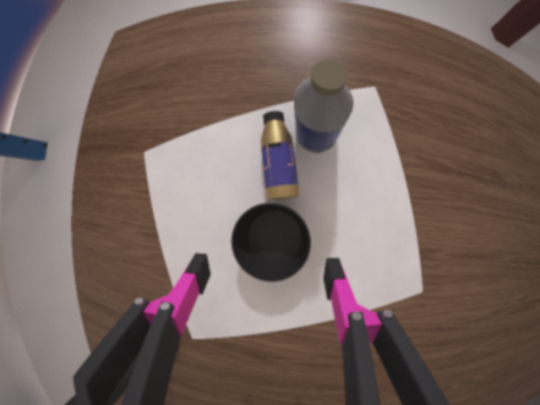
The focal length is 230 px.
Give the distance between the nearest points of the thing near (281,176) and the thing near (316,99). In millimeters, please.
about 7 millimeters
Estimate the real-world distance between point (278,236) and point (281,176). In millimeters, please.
about 92 millimeters
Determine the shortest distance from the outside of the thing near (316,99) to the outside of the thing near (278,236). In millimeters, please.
about 85 millimeters
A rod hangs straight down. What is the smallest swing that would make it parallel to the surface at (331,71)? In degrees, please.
about 90°
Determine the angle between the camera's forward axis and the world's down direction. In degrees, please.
about 8°
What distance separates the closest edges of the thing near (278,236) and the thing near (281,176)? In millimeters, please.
about 5 millimeters
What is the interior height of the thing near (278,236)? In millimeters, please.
about 50 millimeters
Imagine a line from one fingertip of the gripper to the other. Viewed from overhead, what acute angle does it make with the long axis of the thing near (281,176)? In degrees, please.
about 82°
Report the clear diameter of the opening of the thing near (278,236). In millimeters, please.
about 97 millimeters
